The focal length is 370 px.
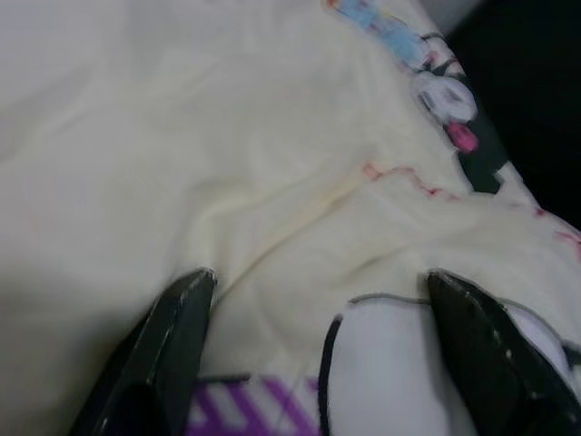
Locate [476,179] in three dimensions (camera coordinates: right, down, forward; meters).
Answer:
(0.170, -0.034, 0.345)

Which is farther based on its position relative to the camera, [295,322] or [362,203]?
[362,203]

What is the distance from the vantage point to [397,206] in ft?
0.50

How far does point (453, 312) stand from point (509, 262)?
49 mm

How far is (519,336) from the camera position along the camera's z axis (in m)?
0.08

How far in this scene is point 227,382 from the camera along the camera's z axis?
8.8cm

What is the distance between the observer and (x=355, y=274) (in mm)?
117

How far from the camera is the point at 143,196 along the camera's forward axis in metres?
0.11

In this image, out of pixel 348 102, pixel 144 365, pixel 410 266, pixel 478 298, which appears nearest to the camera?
pixel 144 365

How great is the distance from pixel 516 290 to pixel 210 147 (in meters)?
0.12

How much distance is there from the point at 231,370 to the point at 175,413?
0.062ft

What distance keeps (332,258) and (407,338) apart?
0.109ft

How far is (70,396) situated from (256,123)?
11.7cm

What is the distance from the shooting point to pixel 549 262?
140mm

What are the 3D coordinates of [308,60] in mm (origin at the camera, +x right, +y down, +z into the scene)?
(10, -108, 256)

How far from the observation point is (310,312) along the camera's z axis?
0.10 metres

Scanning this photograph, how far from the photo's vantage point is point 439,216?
0.15 meters

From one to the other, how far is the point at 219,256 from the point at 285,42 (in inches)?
7.45

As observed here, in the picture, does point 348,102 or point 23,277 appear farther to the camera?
point 348,102

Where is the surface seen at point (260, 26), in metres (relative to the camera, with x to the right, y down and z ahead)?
(-0.023, -0.124, 0.242)

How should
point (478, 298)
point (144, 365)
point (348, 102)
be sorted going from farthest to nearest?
point (348, 102), point (478, 298), point (144, 365)

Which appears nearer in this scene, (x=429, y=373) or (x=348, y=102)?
(x=429, y=373)

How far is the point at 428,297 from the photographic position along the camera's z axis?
4.43 inches
